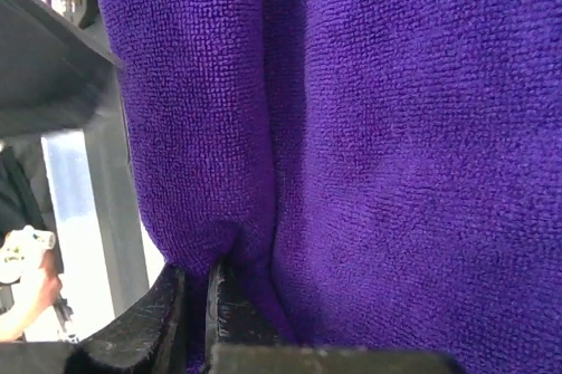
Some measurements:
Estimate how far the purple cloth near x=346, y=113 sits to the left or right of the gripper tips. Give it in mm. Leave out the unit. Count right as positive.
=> 34
